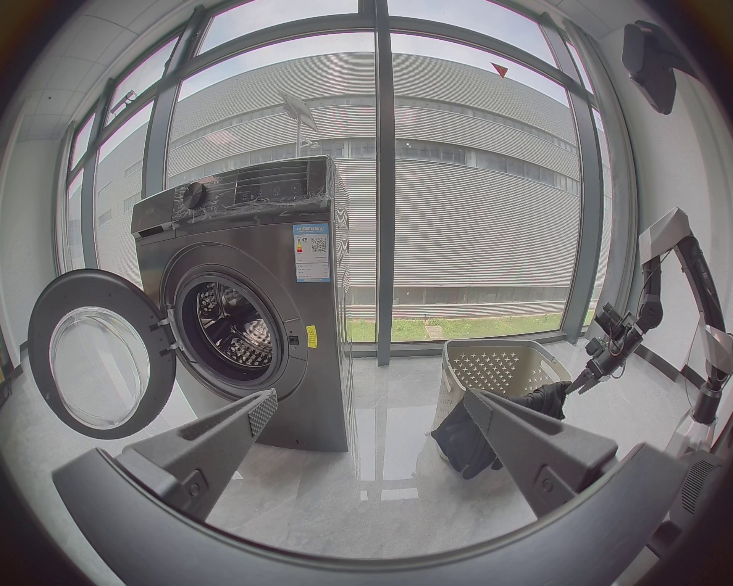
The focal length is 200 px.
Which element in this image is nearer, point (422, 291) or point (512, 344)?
point (512, 344)

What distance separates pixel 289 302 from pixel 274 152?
0.946m

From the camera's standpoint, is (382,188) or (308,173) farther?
(382,188)

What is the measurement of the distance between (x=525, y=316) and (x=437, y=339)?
68.5 centimetres

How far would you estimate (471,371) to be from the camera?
64.6cm

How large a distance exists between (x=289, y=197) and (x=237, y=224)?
0.399ft

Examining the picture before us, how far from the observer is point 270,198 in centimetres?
32.2

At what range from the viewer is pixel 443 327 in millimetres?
1156

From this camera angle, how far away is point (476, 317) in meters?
1.140

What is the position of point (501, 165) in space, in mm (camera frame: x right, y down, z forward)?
(766, -723, 858)

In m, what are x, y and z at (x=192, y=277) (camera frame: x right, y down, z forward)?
(-0.411, -0.036, 0.379)

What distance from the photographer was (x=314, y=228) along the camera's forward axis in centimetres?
34.6

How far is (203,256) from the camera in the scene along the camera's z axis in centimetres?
36.3

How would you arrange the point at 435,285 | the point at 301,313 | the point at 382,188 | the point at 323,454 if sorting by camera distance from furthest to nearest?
the point at 435,285 → the point at 382,188 → the point at 323,454 → the point at 301,313

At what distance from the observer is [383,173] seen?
2.518 feet

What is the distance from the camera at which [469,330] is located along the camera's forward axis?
1167mm

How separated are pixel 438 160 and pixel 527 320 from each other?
120.9 centimetres

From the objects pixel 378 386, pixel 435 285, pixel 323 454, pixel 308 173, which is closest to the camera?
pixel 308 173

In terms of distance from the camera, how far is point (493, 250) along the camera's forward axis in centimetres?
100.6

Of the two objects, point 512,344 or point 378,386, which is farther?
point 378,386

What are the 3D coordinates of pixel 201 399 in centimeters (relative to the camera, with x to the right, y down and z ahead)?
(-55.1, 35.9, 49.6)

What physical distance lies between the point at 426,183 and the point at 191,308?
1.099m

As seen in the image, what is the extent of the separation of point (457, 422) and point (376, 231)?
80.7cm
